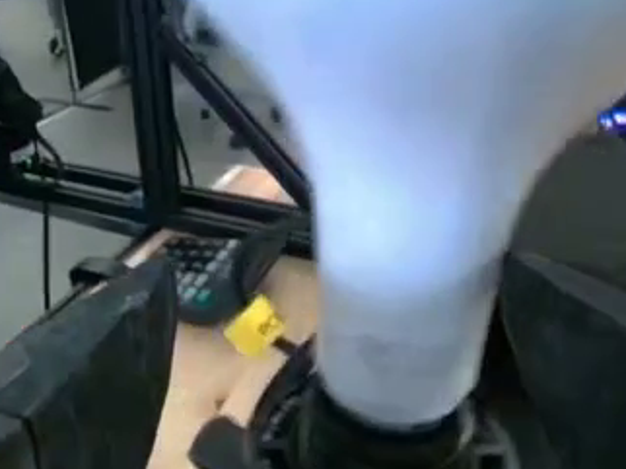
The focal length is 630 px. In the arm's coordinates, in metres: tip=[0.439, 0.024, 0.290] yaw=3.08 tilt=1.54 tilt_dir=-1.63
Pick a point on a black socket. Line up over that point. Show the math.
Black socket: at (383, 450)
Where the gripper would land: (344, 283)
Gap right in the picture ≈ 0.011 m
Gap up in the picture ≈ 0.002 m
Picture right, in the arm's axes = (cos(yaw), sin(yaw)) = (cos(3.08), sin(3.08)) = (-0.998, 0.062)
Picture up, in the arm's axes = (-sin(yaw), cos(yaw)) = (-0.062, -0.998)
Move = gap right × picture right + gap up × picture up = 0.011 × (-0.998, 0.062) + 0.002 × (-0.062, -0.998) = (-0.011, -0.001) m
Goal = tip + move = (0.439, 0.024) + (-0.011, -0.001) = (0.428, 0.023) m
Distance to move = √((-0.011)² + (-0.001)²) = 0.011 m
Lined up before the move (within 0.02 m)? 0.011 < 0.02, so yes
